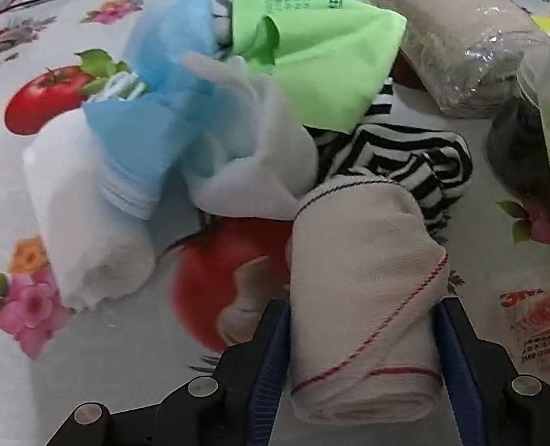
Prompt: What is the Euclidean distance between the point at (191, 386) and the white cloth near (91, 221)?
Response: 0.082 m

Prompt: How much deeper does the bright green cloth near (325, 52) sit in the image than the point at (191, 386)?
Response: 0.094 m

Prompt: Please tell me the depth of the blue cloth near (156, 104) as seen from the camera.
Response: 0.127 m

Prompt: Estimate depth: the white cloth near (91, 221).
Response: 0.139 m

